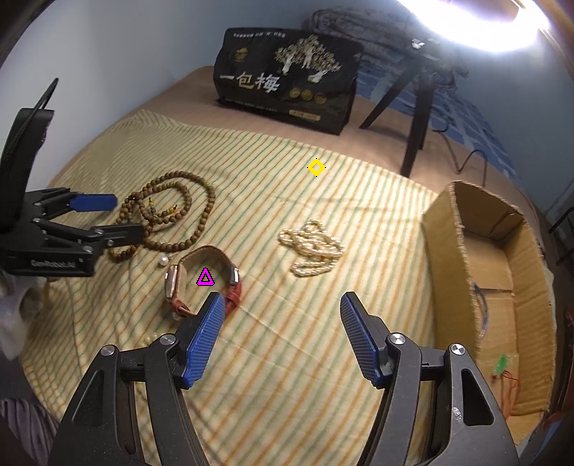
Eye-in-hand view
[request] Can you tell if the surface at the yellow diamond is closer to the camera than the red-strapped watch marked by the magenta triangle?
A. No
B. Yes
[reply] A
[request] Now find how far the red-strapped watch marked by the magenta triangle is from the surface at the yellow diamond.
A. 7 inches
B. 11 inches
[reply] A
